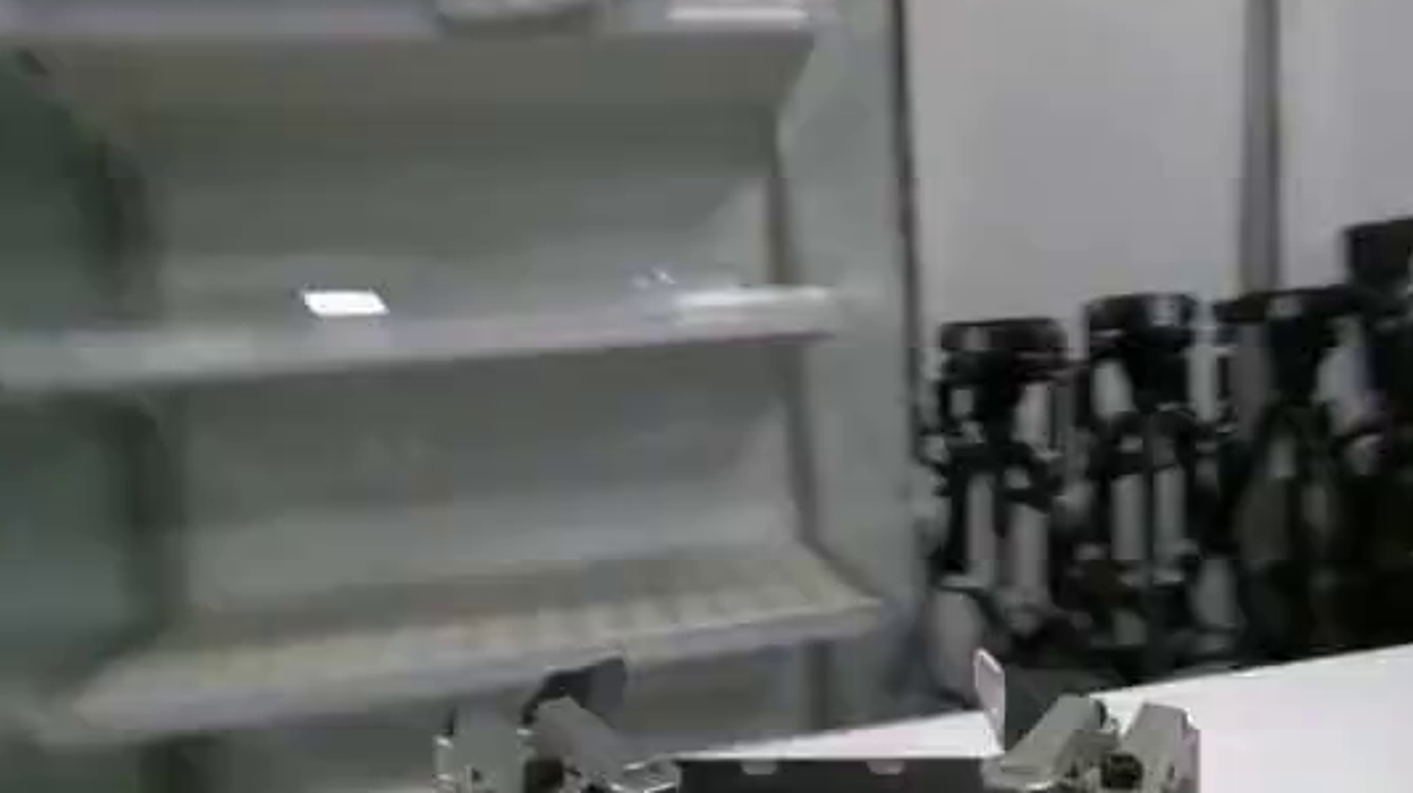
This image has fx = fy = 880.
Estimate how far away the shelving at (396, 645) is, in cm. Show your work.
Physical size ≈ 87.6 cm
Edges: (72, 693), (838, 580)
Apparent size = √((838 - 72)² + (693 - 580)²) = 774 px
Distance = focal length × physical size / apparent size = 880 × 87.6 / 774 = 99.6 cm
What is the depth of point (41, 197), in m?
1.01
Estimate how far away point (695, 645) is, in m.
0.98
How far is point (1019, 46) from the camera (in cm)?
161.5
